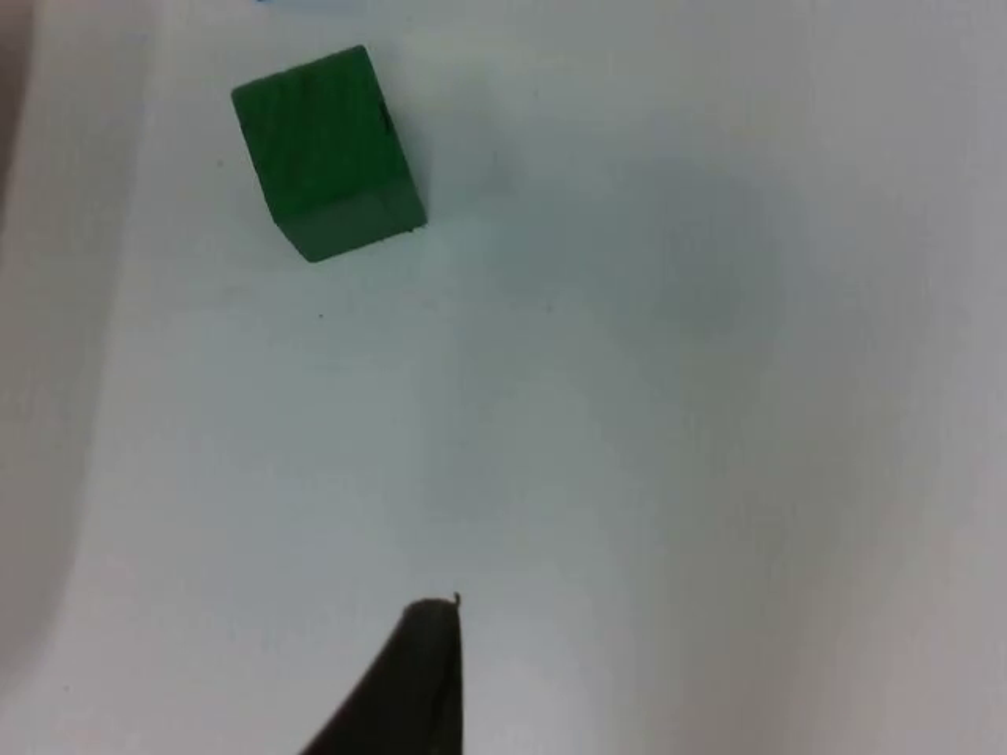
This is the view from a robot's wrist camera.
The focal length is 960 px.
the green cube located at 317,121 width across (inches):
1.9
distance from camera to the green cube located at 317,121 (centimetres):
32.7
